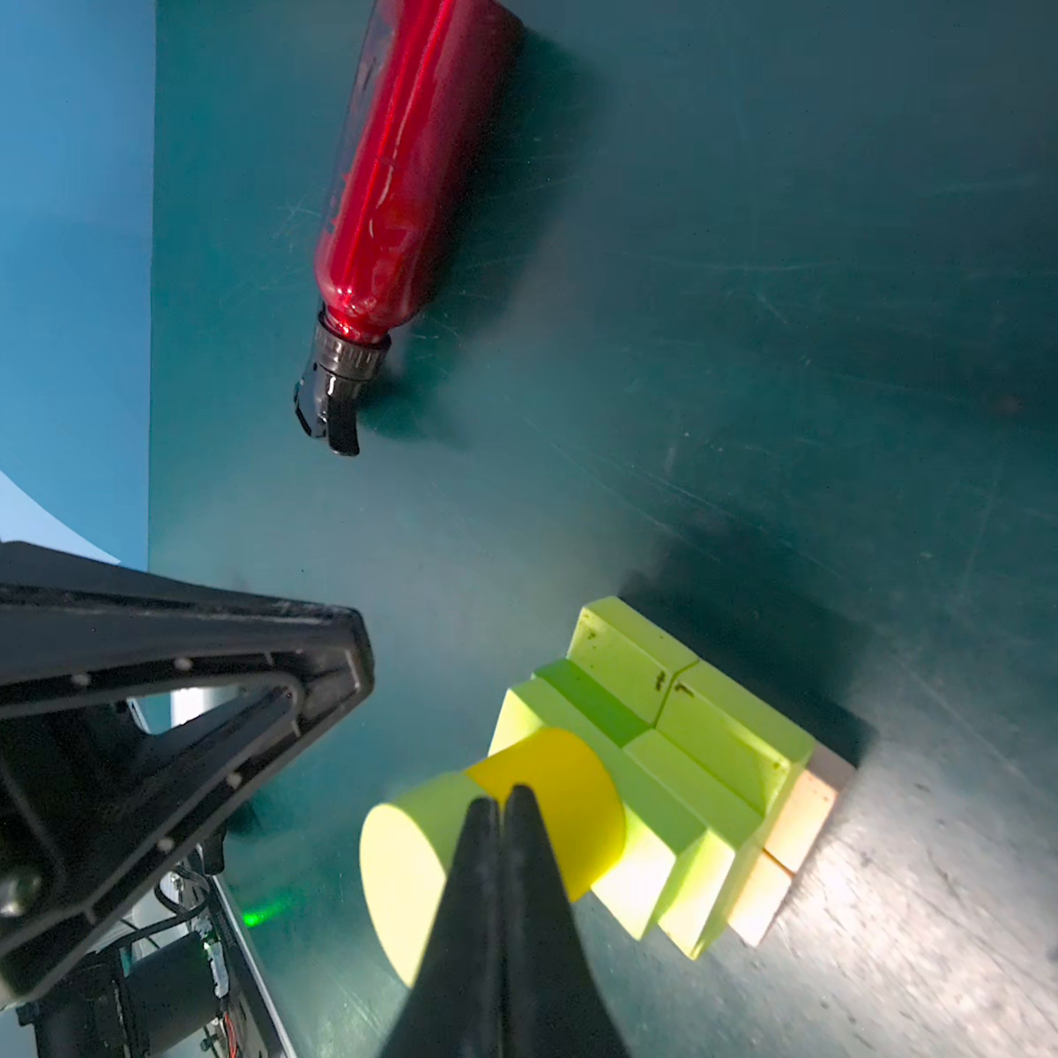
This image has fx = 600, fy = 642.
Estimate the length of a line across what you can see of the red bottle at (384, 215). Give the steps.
True size ≈ 4.3 cm
Edges: (330, 196), (446, 237)
Apparent size = √((446 − 330)² + (237 − 196)²) = 123 px
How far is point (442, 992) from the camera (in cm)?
6.0
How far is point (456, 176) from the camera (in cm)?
21.2
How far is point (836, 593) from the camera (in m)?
0.143
